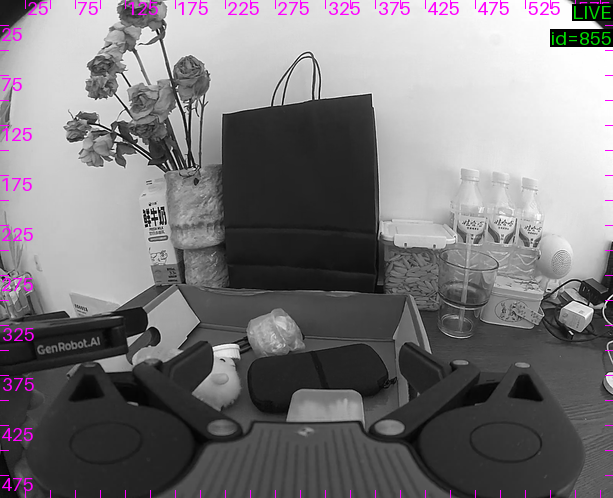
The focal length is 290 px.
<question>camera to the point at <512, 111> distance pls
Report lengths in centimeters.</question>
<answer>34.9 cm</answer>
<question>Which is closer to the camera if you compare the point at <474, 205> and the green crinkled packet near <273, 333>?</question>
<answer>the green crinkled packet near <273, 333></answer>
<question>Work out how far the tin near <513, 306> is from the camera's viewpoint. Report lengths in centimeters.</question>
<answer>35.1 cm</answer>
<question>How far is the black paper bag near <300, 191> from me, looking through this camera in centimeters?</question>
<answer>41.5 cm</answer>
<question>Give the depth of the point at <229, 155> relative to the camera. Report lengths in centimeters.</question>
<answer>42.7 cm</answer>
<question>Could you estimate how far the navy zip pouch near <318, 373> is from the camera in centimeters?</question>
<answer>27.2 cm</answer>
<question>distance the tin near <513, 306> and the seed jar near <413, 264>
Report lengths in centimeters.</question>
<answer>17.6 cm</answer>
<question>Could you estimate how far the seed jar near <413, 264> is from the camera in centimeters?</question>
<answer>40.5 cm</answer>
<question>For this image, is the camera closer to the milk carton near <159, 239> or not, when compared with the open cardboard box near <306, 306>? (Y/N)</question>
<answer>N</answer>
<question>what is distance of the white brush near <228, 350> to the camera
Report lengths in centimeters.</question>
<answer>32.7 cm</answer>
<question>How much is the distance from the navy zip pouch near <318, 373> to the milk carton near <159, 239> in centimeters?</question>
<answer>45.7 cm</answer>
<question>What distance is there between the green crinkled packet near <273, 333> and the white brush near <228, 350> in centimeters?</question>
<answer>6.5 cm</answer>
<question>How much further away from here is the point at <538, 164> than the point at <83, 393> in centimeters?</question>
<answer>30.6 cm</answer>
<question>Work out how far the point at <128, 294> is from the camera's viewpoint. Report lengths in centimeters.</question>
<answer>79.3 cm</answer>
